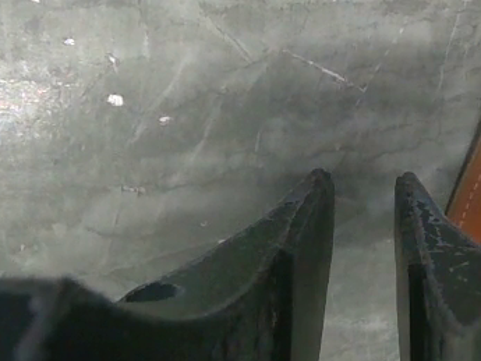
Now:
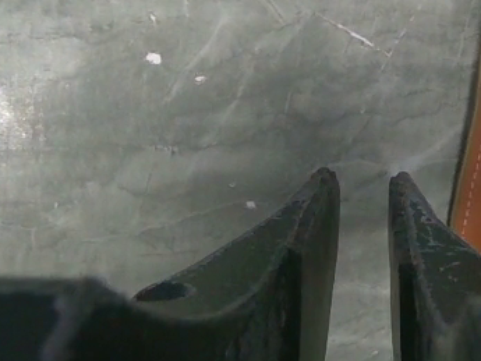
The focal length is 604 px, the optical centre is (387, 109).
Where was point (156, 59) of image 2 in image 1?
[118, 101]
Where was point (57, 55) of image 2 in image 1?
[15, 99]
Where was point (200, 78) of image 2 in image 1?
[164, 119]
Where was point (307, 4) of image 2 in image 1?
[274, 41]
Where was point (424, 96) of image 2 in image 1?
[403, 131]
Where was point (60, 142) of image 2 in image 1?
[23, 186]
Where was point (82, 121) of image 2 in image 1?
[45, 165]
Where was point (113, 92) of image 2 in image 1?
[75, 135]
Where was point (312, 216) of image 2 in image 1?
on the gripper
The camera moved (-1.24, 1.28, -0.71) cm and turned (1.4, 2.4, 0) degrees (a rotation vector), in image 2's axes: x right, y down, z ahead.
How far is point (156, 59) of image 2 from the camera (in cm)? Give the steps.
In image 1: (118, 101)
Lens distortion: small
Without the rotation = (118, 101) rotated by (-1.4, -2.4, 0) degrees = (87, 116)
Parallax in x = 87 - 156 = -69 px
Pixels from centre = 87 - 387 = -300 px
Depth = (focal length * move right - pixels from centre * move ahead) / parallax = (604 * (-1.24) - (-300) * (-0.71)) / (-69) = (-748.96 - 213) / (-69) = -961.96 / (-69) = 13.9 cm
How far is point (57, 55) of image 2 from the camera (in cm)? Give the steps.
In image 1: (15, 99)
Lens distortion: small
Without the rotation = (15, 99) rotated by (-1.4, -2.4, 0) degrees = (-21, 114)
Parallax in x = -21 - 57 = -78 px
Pixels from centre = -21 - 387 = -408 px
Depth = (focal length * move right - pixels from centre * move ahead) / parallax = (604 * (-1.24) - (-408) * (-0.71)) / (-78) = (-748.96 - 289.68) / (-78) = -1038.64 / (-78) = 13.3 cm
